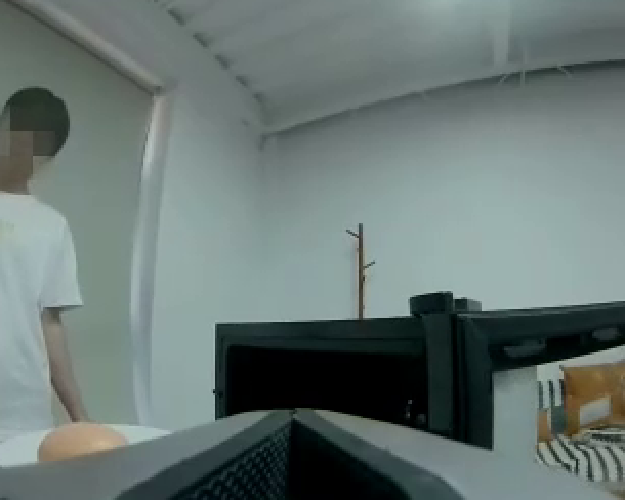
The distance from the camera to pixel x=353, y=271 is 2.2 m.
The camera sees pixel x=419, y=128 at a depth of 2.2 m.
The z-distance from the camera to pixel x=488, y=82 is 2.1 m.
Measured from the camera, pixel x=314, y=164 is 2.5 m away.
